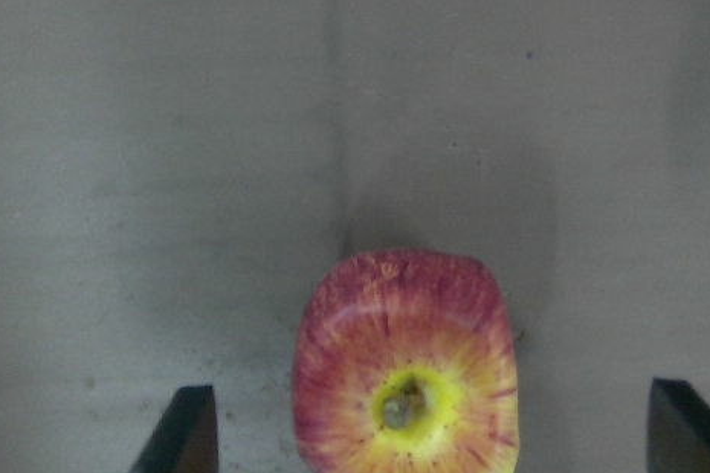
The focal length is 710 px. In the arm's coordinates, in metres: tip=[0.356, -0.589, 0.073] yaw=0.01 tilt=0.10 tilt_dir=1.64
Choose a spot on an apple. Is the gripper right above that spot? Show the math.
Apple: pixel (405, 380)
Where the gripper would land: (425, 386)
Error right in the image ≈ -0.005 m
Error up in the image ≈ 0.001 m
Image right, in the arm's axes = (cos(yaw), sin(yaw)) = (cos(0.01), sin(0.01)) = (1.000, 0.010)
Image up, in the arm's axes = (-sin(yaw), cos(yaw)) = (-0.010, 1.000)
Move = error right * image right + error up * image up = -0.005 * (1.000, 0.010) + 0.001 * (-0.010, 1.000) = (-0.005, 0.001) m
New position = tip + move = (0.356, -0.589) + (-0.005, 0.001) = (0.351, -0.588) m
Length of the move = sqrt((-0.005)^2 + 0.001^2) = 0.005 m
Lined up (within 0.02 m)? 0.005 < 0.02, so yes
